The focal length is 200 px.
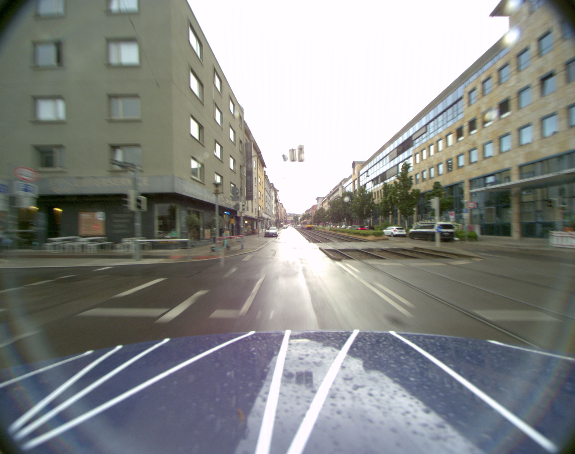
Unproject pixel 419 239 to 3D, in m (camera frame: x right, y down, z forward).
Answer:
(14.29, 1.08, 22.04)

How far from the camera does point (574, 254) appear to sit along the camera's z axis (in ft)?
35.8

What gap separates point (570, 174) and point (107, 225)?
3058cm

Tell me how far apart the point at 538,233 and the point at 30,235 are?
40497 millimetres

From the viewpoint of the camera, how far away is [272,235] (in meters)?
28.9

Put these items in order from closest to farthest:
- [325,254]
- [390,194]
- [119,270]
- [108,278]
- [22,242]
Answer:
[108,278]
[119,270]
[325,254]
[22,242]
[390,194]

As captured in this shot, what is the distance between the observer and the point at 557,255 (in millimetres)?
10719

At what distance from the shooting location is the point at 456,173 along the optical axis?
24.9 m

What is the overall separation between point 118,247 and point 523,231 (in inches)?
1225

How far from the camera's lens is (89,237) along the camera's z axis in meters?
12.5

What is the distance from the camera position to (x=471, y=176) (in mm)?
22768

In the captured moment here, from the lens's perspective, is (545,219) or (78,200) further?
(545,219)

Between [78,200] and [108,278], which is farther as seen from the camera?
[78,200]

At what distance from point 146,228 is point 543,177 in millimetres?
27351

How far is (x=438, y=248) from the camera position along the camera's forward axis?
11876 millimetres

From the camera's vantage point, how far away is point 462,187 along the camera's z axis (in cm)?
2661

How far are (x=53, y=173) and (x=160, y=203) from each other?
613cm

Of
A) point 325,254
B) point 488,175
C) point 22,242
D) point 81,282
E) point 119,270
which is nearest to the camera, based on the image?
point 81,282

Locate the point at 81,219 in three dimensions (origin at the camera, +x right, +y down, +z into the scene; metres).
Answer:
(-12.73, -0.61, 12.41)

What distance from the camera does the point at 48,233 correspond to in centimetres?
1261

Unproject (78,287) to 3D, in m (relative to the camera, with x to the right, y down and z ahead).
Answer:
(-5.84, 1.62, 5.63)

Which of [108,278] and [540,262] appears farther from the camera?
[540,262]

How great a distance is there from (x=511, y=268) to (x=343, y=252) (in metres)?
6.34
